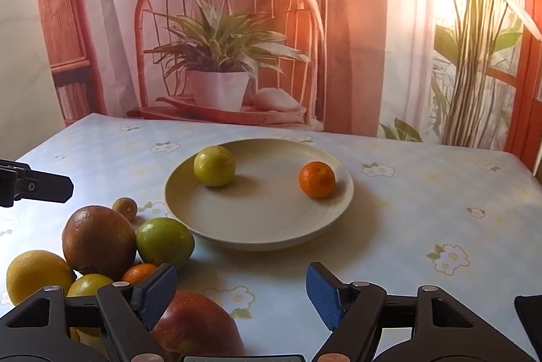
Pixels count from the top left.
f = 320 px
To bring the brown fruit near 99,241 to the yellow-green fruit near 213,166, should the robot move it toward the left or the right side of the image?
(A) right
(B) left
-> A
camera-relative depth of the beige plate near 256,229 versus the red apple near 197,326: closer or farther?
(A) closer
(B) farther
-> B
The yellow-green fruit near 213,166 stays where it is. Does the tangerine near 316,178 need to be moved left or right to reach it?
(A) right
(B) left
-> B
Compared to the tangerine near 316,178, does the red apple near 197,326 lie to the left or the right in this wrist-camera image?
(A) right
(B) left
-> B
Is the yellow-green fruit near 213,166 narrower than 2.8 centimetres or not?
(A) Yes
(B) No
-> B
With the gripper camera view in mind, would the tangerine near 316,178 be narrower than 2 centimetres?
(A) No
(B) Yes
-> A
Toward which side of the frame must the beige plate near 256,229 be moved to get to the brown fruit near 99,241? Pick left or right.
(A) right
(B) left
-> B
